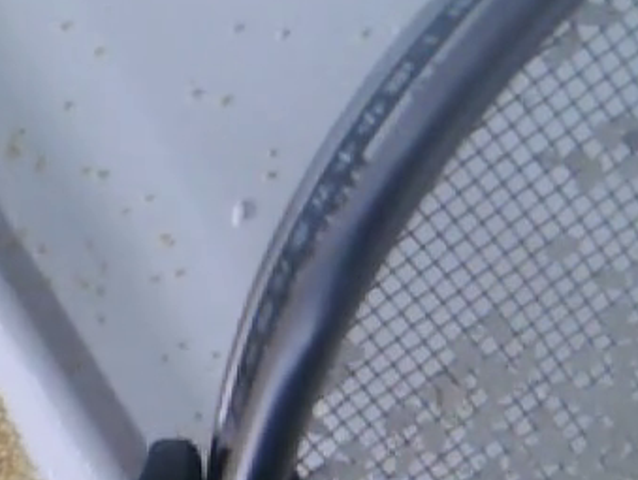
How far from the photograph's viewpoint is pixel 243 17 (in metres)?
0.187

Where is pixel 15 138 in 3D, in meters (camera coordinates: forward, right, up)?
(0.181, -0.061, 0.020)

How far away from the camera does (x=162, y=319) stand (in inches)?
7.66

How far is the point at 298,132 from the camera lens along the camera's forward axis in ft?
0.637

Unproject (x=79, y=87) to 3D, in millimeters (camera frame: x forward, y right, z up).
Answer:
(182, -48, 31)

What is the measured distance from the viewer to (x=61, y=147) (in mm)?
183

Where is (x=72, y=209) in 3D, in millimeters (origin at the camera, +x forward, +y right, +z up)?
(186, -50, 6)

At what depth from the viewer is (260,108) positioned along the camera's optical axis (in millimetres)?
192

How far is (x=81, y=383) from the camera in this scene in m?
0.193

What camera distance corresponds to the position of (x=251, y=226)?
19.6 centimetres

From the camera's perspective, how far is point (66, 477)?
7.69 inches

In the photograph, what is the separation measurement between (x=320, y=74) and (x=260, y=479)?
0.122 m

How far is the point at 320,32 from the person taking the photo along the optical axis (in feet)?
0.629

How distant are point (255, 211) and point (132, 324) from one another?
3.5 centimetres
